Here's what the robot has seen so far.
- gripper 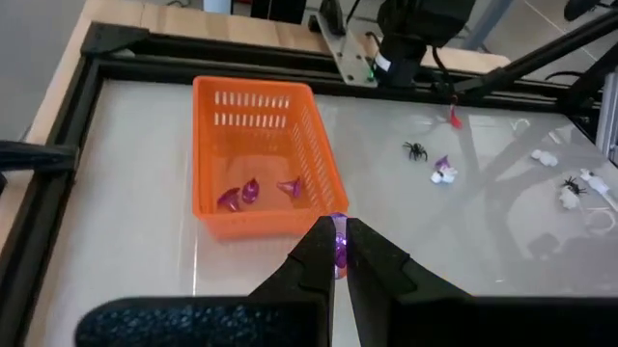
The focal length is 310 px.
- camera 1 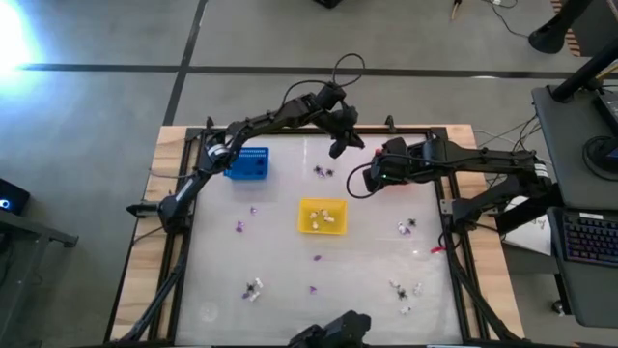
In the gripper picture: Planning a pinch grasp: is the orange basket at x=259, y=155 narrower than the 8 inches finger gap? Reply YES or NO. YES.
